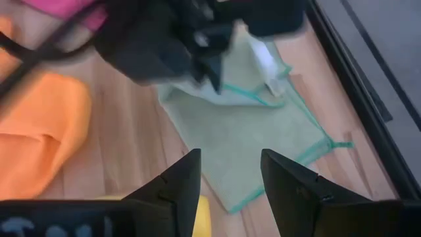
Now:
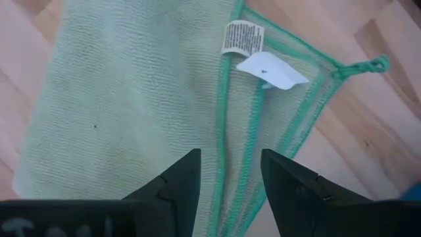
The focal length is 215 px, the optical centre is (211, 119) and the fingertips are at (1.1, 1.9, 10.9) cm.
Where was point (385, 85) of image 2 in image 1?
[350, 158]
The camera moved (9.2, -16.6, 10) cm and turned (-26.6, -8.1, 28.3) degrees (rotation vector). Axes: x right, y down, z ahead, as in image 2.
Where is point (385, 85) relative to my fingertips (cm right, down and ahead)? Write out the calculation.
Match in image 1: (350, 158)
Lens distortion: small
With the camera's turn undone = (350, 158) rotated by (26.6, 8.1, -28.3) degrees = (391, -40)
Disparity in y = -40 − 85 = -125 px
Pixels from centre = -40 − 119 = -159 px
Depth = (focal length × move down − pixels from centre × move ahead) ÷ disparity = (215 × (-16.6) − (-159) × 10) ÷ (-125) = (-3569 − (-1590)) ÷ (-125) = -1979 ÷ (-125) = 15.8 cm
Right of the camera ≈ 13.0 cm
Down from the camera ≈ -2.5 cm
Offset = (right, down, depth) − fingertips = (13.0, -2.5, 15.8) − (1.1, 1.9, 10.9) = (11.9, -4.4, 4.9) cm
Would closing now pinch that exact spot? no
